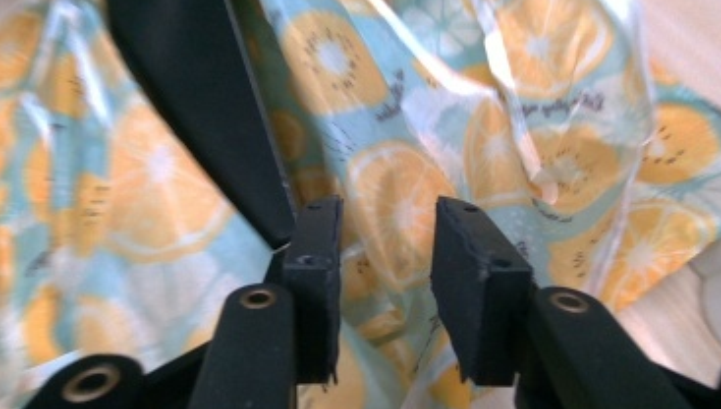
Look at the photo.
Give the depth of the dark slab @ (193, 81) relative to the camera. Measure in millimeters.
162 mm.
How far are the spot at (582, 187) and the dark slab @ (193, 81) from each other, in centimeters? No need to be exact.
16 cm.
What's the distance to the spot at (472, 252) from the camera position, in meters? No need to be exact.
0.08 m.
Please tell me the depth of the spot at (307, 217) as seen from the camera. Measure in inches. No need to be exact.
4 in.
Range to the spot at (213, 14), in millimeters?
163 mm.
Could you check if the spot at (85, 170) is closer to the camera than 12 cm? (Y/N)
N.
